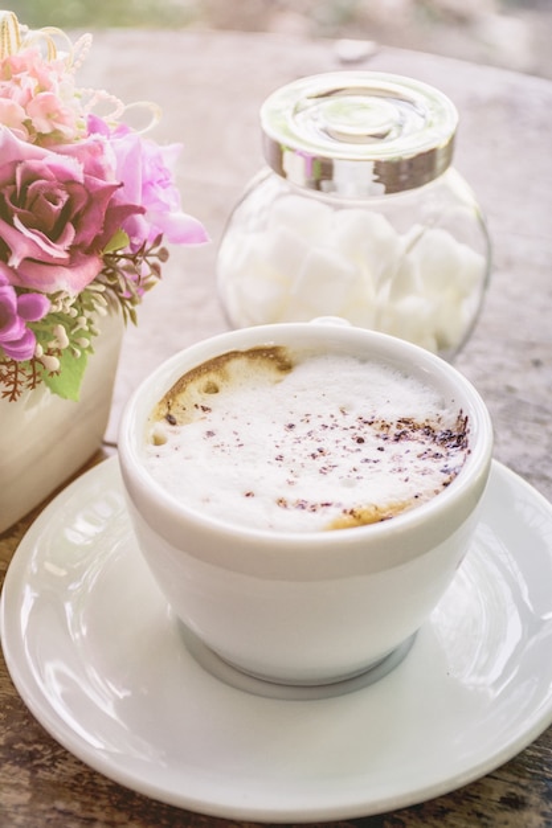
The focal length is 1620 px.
dist the cup base at x=285, y=688 to the purple flower at x=148, y=188: 15.9 centimetres
the coffee crema at x=303, y=441–the white coffee cup at x=305, y=572 distance: 5.1 centimetres
width (the white coffee cup at x=305, y=572): 9.0 centimetres
